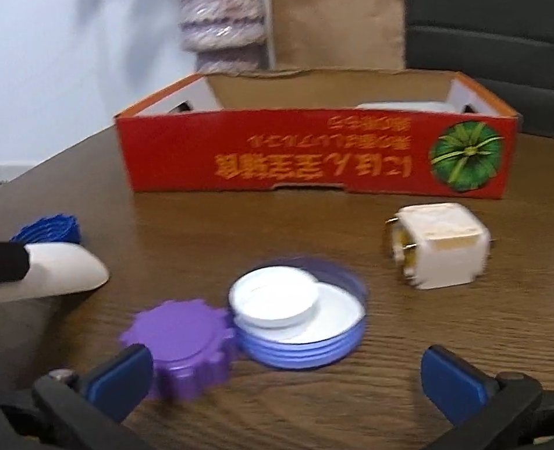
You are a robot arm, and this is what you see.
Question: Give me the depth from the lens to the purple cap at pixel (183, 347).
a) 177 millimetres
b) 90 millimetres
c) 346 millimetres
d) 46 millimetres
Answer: a) 177 millimetres

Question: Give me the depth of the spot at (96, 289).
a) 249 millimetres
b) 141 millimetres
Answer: a) 249 millimetres

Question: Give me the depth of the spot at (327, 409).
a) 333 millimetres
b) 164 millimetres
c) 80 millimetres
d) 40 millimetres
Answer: b) 164 millimetres

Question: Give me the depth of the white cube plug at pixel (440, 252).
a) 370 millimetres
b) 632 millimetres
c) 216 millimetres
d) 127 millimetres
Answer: c) 216 millimetres

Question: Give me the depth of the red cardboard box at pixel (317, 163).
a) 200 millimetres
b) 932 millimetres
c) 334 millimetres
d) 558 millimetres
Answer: c) 334 millimetres

